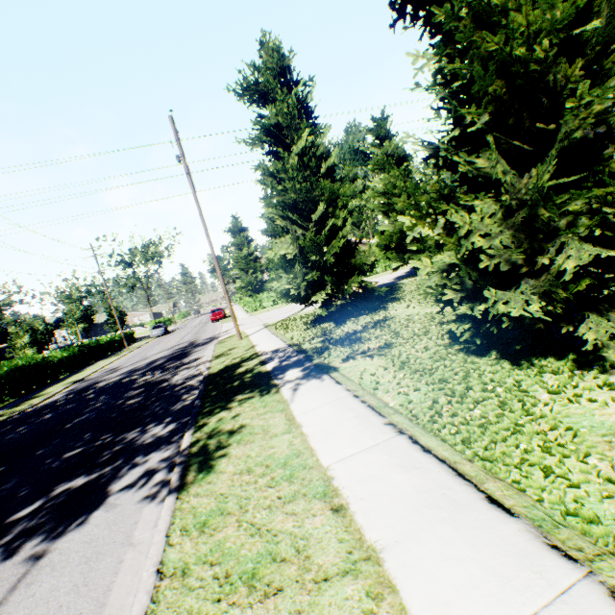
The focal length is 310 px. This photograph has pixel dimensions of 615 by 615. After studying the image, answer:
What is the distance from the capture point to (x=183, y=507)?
154 inches

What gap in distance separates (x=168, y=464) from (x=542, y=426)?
5673mm

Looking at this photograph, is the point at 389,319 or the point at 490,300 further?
the point at 389,319

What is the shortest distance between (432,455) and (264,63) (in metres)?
14.8

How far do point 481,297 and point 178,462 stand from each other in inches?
224

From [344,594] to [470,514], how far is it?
49.3 inches

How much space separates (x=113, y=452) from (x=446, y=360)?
24.0 ft

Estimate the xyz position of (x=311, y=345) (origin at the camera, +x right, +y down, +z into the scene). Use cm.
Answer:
(16, 138, 1115)

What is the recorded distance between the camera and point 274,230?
33.4 m

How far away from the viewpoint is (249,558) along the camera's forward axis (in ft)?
9.44

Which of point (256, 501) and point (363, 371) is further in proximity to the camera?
point (363, 371)

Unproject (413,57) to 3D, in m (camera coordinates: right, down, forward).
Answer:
(1.74, -4.10, 5.04)

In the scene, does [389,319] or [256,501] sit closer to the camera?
[256,501]

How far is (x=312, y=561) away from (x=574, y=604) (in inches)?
71.3

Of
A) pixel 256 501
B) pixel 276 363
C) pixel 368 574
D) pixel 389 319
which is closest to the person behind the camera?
pixel 368 574

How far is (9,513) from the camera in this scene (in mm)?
5254

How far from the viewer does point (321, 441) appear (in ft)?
14.8

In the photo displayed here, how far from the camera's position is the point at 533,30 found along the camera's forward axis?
3873mm

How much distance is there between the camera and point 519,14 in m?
3.73

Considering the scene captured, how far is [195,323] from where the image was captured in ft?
162

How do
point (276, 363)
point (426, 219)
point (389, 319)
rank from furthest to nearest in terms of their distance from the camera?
point (389, 319) → point (276, 363) → point (426, 219)

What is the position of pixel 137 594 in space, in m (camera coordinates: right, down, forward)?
(-1.57, 2.65, 2.84)

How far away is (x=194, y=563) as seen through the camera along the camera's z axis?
9.85ft
